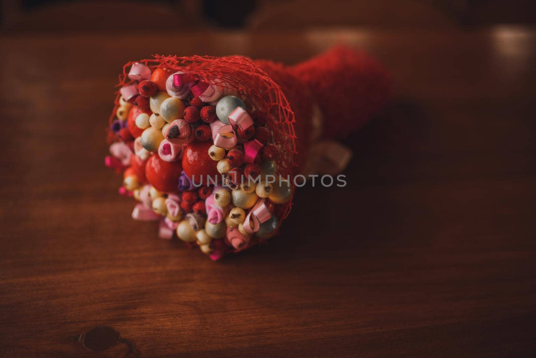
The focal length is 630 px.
How far is the berry cluster at column 195, row 161 away from the bouquet at column 233, row 138? Roughly is fine.
36 millimetres

How broad is the berry cluster? Roughly is fine.
164 millimetres

How long does the red berry at column 199, row 162 measure from end to end? Roughly is fine.
34 millimetres

